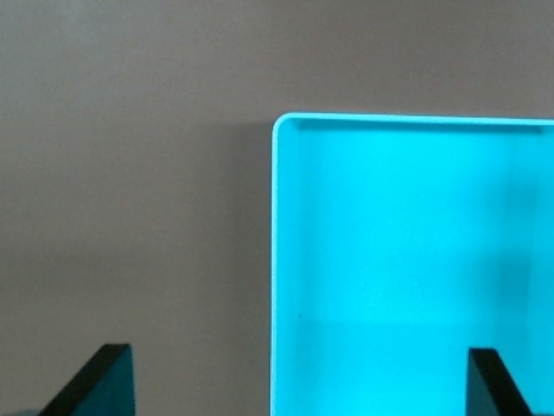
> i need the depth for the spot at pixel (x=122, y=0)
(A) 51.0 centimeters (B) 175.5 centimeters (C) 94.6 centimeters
A
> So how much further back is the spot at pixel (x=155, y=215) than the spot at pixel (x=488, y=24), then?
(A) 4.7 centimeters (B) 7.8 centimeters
B
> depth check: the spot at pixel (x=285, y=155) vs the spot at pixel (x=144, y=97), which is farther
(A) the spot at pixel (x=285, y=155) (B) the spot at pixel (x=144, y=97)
B
